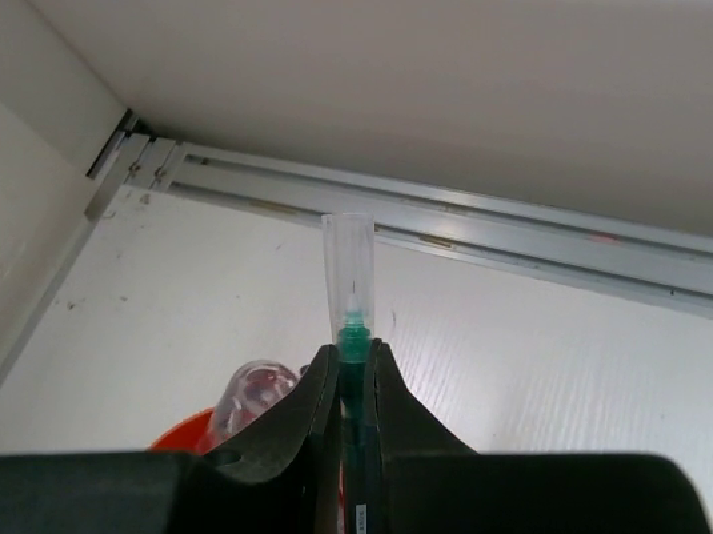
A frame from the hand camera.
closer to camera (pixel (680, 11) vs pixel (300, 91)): pixel (680, 11)
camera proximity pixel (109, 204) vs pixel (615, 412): pixel (615, 412)
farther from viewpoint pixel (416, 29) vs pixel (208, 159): pixel (208, 159)
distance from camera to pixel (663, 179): 32.0 cm
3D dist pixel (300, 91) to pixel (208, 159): 14.4 cm
